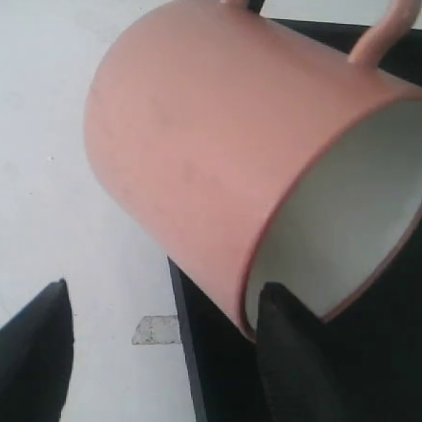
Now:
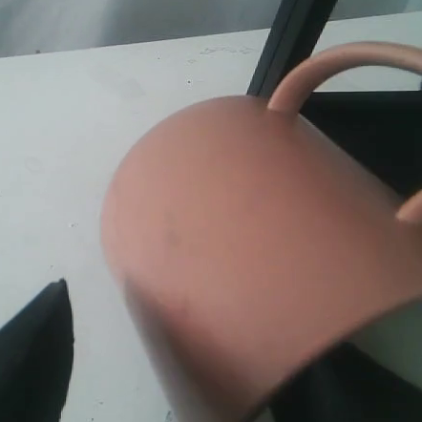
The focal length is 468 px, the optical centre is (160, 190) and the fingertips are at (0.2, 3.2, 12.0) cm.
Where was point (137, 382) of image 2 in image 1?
[115, 298]
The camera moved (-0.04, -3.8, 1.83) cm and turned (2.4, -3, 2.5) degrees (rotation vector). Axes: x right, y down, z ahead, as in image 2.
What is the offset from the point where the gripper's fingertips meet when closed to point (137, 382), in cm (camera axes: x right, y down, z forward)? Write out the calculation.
In image 1: (115, 298)
Lens distortion: small
With the camera's turn undone = (115, 298) rotated by (-2.4, 3, -2.5) degrees = (144, 320)
Shift in y = 320 - 382 = -62 px
Pixels from centre = 320 - 190 = 130 px
Depth = (focal length * move down - pixels from centre * move ahead) / shift = (468 * (-3.8) - 130 * 1.83) / (-62) = (-1778.4 - 237.9) / (-62) = -2016.3 / (-62) = 32.5 cm
Right of the camera ≈ -1.6 cm
Down from the camera ≈ 13.2 cm
From the fingertips = (right, down, depth) - fingertips = (-1.6, 13.2, 32.5) - (0.2, 3.2, 12.0) = (-1.8, 10.0, 20.5) cm
Would the fingertips close on that exact spot? no
